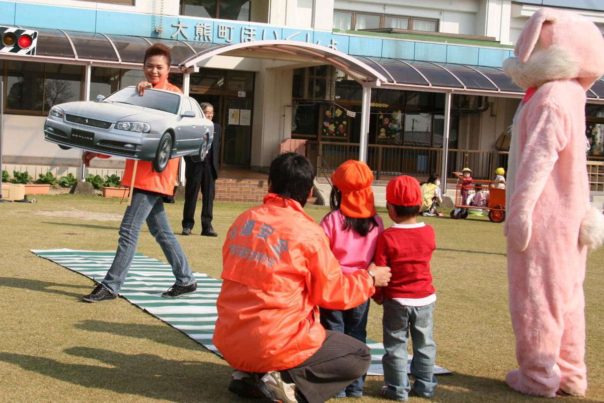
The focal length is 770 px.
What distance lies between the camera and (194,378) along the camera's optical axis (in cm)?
414

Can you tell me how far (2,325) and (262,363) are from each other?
2188mm

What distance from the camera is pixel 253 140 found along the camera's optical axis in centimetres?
2334

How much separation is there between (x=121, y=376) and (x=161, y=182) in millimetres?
2081

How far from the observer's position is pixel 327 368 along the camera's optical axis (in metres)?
3.71

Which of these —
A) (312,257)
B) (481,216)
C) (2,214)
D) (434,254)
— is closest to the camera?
(312,257)

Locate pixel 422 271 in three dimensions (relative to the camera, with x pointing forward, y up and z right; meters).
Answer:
(4.01, -0.36, 0.62)

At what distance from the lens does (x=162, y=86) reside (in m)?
6.05

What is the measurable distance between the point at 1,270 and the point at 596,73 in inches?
203

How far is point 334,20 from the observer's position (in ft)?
80.0

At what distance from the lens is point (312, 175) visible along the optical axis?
12.5 feet

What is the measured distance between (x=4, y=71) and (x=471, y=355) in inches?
691

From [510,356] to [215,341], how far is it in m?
2.20

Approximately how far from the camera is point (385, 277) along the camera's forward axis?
3.82 meters

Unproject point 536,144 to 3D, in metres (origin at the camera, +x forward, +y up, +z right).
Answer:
(4.13, 0.30, 1.25)

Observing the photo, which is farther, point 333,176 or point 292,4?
point 292,4

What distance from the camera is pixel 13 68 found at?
64.7 ft

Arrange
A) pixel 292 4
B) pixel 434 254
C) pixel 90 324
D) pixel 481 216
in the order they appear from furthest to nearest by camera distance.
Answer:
pixel 292 4 > pixel 481 216 > pixel 434 254 > pixel 90 324

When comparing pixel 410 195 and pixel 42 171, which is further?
pixel 42 171

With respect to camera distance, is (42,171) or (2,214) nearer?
(2,214)

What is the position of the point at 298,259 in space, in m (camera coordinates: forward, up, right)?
(3.55, -0.27, -0.02)

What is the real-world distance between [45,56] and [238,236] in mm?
14716

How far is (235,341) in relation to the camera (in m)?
3.64
